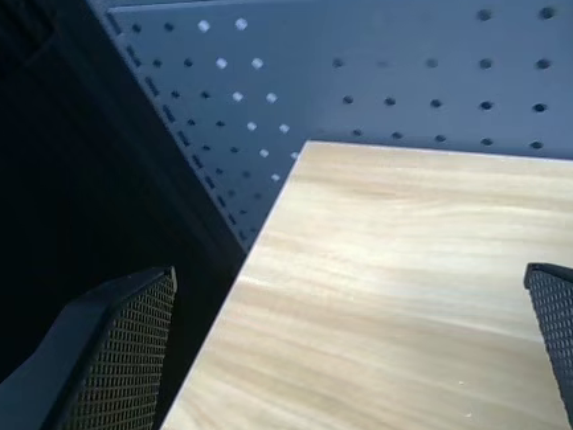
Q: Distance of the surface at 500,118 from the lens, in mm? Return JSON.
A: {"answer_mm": 266}
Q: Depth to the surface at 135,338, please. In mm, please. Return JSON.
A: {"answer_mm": 83}
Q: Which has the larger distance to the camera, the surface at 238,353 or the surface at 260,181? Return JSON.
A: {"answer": "surface at 260,181"}
